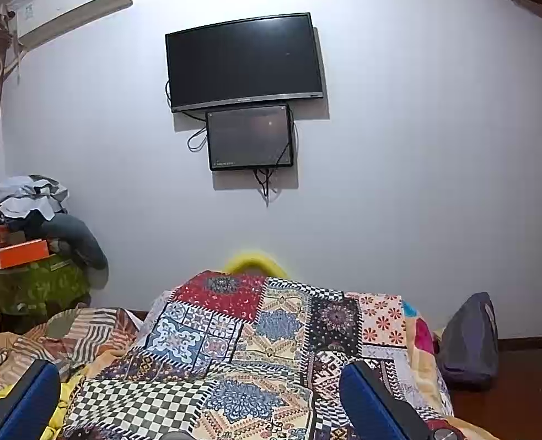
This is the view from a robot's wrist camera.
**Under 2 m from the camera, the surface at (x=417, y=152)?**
Yes

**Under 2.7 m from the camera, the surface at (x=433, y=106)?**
Yes

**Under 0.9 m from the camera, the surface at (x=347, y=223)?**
No

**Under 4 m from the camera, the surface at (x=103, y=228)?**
Yes

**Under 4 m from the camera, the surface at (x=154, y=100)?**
Yes

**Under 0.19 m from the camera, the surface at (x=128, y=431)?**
No

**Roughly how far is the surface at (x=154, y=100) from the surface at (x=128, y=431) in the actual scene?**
Around 1.63 m

